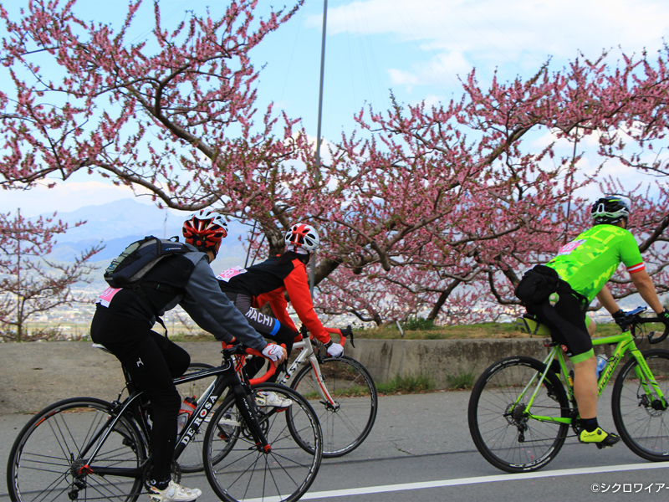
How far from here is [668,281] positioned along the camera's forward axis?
1480cm

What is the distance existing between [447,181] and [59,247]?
8528mm

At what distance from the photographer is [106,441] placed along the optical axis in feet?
12.2

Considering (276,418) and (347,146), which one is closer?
(276,418)

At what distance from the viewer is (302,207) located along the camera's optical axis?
9.62 meters

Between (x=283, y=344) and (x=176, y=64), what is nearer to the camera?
(x=283, y=344)

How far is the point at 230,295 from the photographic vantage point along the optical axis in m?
5.33

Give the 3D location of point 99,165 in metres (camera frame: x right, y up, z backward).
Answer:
(-3.46, 1.27, -9.22)

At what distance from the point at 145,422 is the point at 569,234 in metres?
10.4

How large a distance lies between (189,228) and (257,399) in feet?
4.12

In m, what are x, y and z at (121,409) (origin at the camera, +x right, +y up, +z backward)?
(-1.27, -0.95, -3.74)

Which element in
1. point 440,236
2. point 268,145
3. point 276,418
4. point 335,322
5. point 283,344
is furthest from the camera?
point 335,322

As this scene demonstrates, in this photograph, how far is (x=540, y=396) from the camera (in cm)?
471

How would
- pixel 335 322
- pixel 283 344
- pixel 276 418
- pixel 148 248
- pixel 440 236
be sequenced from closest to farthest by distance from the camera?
pixel 148 248, pixel 276 418, pixel 283 344, pixel 440 236, pixel 335 322

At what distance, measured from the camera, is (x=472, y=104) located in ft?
40.5

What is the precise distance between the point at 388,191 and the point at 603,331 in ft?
12.6

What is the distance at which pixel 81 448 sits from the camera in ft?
12.1

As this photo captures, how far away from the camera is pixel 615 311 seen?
505 centimetres

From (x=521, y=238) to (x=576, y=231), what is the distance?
1.19m

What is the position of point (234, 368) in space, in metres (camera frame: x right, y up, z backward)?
(-0.66, -0.78, -4.16)

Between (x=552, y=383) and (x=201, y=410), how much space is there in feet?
8.49

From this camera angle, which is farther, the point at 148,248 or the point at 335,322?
the point at 335,322

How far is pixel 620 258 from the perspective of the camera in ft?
15.7
